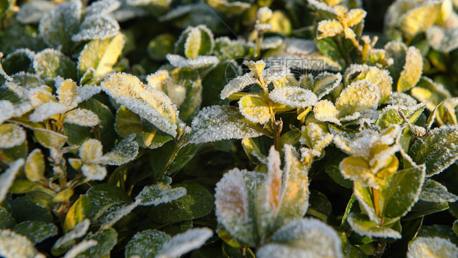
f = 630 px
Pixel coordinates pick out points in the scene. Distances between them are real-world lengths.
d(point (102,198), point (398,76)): 0.096 m
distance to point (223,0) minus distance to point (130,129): 0.035 m
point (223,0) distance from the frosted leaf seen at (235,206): 0.084 m
